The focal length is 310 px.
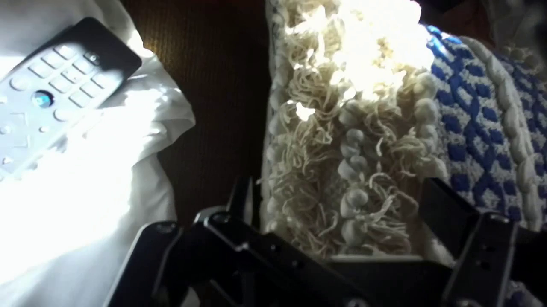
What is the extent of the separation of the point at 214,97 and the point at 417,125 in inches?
6.57

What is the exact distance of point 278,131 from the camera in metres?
0.215

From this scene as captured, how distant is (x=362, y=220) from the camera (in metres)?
0.187

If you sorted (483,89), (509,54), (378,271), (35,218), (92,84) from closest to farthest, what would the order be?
1. (378,271)
2. (35,218)
3. (92,84)
4. (483,89)
5. (509,54)

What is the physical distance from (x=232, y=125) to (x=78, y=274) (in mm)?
156

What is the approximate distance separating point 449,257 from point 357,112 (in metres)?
0.105

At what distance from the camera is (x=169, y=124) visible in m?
0.232

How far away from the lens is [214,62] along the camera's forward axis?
11.22 inches

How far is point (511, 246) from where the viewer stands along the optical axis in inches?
3.67

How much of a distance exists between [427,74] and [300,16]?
9.9 centimetres

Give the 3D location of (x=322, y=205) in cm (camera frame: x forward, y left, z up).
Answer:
(19.6, -2.9, -3.2)

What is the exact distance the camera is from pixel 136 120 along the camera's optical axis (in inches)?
8.79

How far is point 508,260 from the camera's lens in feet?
0.287

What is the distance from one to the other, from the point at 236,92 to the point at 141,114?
0.093 meters

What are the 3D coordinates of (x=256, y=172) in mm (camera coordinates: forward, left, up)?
(281, 18, -15)

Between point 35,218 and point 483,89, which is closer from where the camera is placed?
point 35,218

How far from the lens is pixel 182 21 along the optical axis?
0.277 meters

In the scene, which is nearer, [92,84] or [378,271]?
[378,271]

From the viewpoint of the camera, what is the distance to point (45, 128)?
0.652 ft

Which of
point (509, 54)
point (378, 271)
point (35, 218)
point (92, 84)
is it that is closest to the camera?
point (378, 271)

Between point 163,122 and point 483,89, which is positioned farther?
point 483,89

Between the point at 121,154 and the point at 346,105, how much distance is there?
0.513 feet

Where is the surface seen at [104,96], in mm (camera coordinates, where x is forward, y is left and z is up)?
(217, 119, 41)
